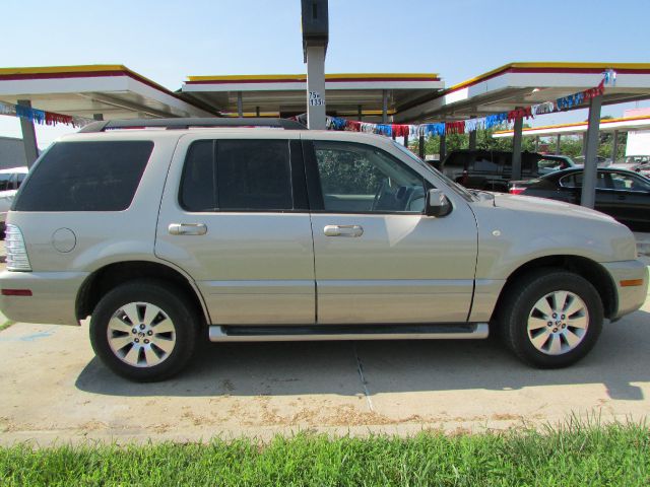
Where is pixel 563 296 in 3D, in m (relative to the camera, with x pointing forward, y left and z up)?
(3.79, -1.87, -0.42)

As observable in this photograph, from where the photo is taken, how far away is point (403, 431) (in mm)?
3016

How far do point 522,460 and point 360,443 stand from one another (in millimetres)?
874

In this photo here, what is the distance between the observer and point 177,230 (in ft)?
11.8

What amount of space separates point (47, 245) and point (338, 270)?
2175 mm

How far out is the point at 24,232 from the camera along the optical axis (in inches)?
141

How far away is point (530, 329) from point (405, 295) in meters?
1.04

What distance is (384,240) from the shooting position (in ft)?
11.9

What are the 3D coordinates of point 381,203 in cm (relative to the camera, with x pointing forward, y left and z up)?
(401, -47, 33)

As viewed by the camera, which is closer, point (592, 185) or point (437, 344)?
point (437, 344)

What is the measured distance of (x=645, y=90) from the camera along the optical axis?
10.4 metres

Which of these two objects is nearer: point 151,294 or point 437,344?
point 151,294

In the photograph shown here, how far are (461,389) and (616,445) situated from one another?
113cm

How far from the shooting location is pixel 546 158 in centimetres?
1817

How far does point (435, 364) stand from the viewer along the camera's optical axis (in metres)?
4.09

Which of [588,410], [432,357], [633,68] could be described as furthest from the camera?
[633,68]

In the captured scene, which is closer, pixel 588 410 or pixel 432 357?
pixel 588 410

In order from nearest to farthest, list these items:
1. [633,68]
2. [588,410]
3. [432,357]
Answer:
[588,410] < [432,357] < [633,68]

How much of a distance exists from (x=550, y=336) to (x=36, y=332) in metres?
4.89

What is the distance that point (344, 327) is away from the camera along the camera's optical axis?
3.84m

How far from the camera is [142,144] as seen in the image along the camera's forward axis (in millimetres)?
3791

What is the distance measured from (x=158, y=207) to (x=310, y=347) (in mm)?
1867

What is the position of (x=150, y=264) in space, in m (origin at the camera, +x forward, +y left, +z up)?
(3.79, 1.37, -0.16)
